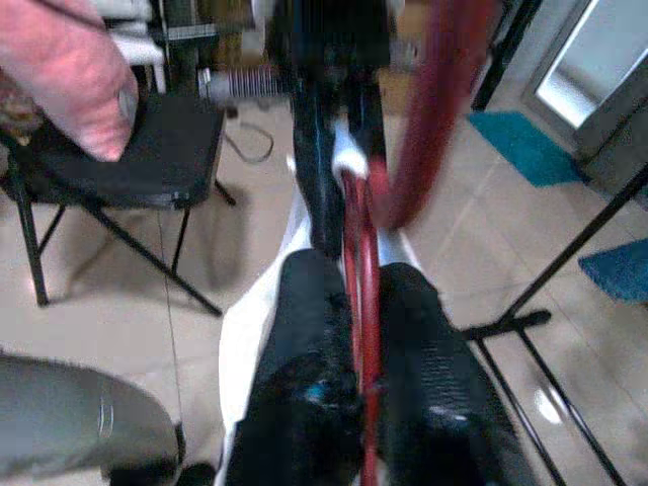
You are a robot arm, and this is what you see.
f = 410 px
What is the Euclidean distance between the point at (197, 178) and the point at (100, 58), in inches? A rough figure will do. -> 11 in
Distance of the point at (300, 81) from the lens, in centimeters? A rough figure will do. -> 15 cm
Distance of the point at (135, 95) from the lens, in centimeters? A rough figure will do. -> 87 cm
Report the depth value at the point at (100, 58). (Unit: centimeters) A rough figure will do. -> 73 cm
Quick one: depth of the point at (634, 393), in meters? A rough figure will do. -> 1.03 m
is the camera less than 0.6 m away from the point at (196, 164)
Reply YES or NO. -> NO
